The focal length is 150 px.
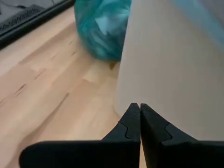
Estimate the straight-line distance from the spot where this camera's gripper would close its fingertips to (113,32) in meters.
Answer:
0.220

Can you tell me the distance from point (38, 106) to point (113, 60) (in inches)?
7.44

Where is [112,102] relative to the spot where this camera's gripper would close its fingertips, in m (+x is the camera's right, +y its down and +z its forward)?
(-0.019, 0.018, 0.200)

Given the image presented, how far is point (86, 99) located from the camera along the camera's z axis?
30.4cm

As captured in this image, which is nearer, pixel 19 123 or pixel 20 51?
pixel 19 123

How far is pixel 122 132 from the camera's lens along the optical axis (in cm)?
6.5

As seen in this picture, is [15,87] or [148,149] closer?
[148,149]

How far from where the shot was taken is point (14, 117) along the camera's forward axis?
0.869 ft

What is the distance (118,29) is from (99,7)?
55mm

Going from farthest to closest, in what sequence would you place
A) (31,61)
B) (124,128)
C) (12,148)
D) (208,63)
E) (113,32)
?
1. (31,61)
2. (113,32)
3. (12,148)
4. (208,63)
5. (124,128)

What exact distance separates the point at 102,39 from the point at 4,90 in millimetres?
203

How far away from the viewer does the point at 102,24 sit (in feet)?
0.930

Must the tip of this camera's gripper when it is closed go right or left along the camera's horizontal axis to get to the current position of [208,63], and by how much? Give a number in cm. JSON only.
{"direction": "right", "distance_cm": 5.5}

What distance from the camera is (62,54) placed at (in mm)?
365

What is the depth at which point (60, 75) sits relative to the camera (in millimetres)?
329

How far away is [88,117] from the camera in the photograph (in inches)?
11.08

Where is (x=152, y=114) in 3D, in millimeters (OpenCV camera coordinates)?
(23, 18, 84)

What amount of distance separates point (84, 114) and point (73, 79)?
3.40 inches

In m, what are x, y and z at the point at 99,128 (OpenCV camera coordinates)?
(-0.021, 0.080, 0.271)

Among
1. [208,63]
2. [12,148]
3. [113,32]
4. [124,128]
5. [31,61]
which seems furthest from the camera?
[31,61]

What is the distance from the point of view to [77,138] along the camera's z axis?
0.845ft

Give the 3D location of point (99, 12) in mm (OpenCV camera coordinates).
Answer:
(-23, -133, 287)

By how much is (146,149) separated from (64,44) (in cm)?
36.0

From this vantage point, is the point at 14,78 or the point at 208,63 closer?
the point at 208,63

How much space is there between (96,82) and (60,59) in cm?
10.3

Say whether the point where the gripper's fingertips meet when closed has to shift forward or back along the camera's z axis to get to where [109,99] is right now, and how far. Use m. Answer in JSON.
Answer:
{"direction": "forward", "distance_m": 0.202}

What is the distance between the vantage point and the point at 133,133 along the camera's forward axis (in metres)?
0.063
